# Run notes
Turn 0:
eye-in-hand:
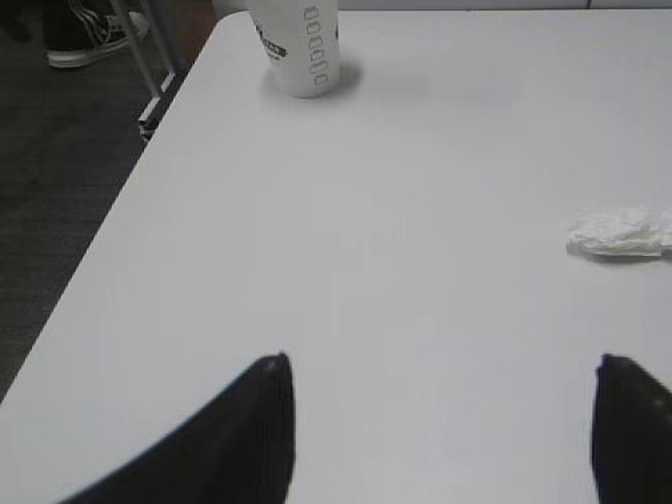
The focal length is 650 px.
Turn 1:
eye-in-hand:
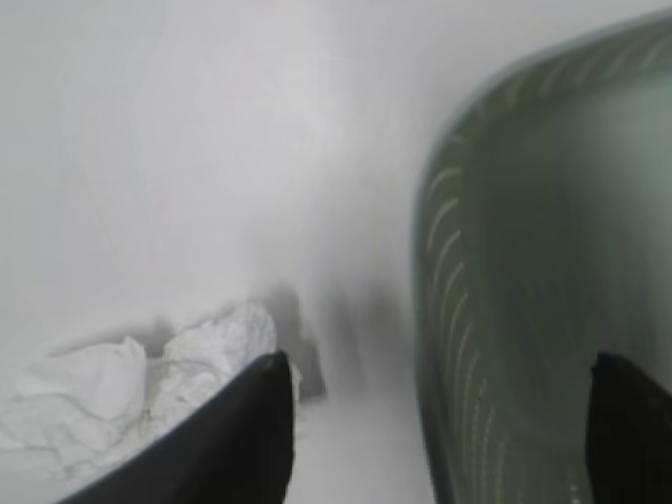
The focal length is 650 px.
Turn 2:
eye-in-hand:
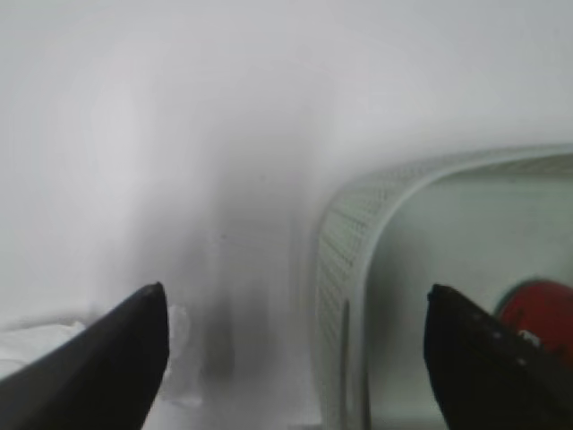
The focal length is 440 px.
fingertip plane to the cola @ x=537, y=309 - 3.1 in.
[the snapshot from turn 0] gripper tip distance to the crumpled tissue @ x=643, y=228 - 14.7 in.
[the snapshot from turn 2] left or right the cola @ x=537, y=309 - Right.
